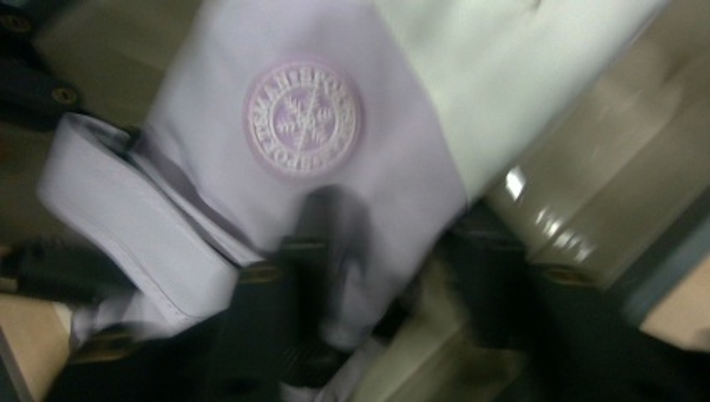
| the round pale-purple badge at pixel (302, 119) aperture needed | 3 cm |
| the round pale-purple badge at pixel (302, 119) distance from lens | 8 cm |
